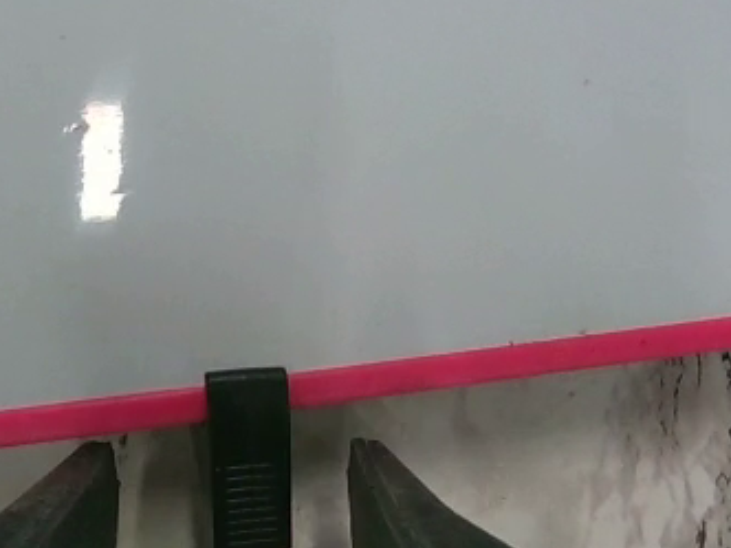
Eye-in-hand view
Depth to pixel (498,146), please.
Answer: 153mm
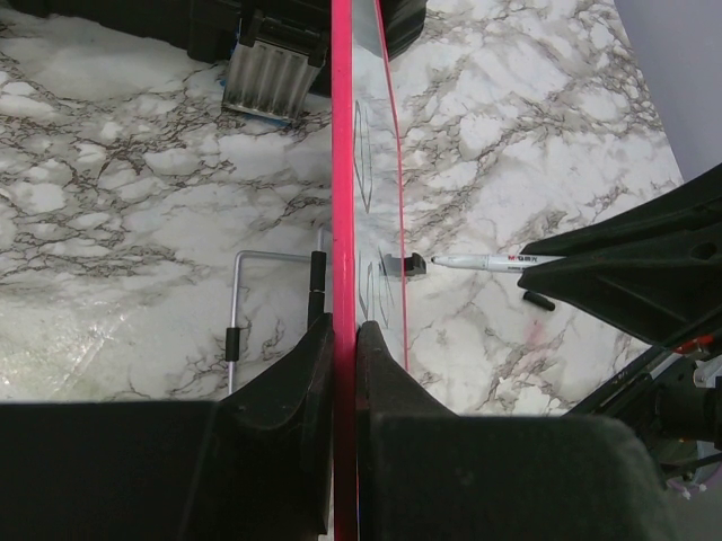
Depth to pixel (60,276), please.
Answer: 303mm
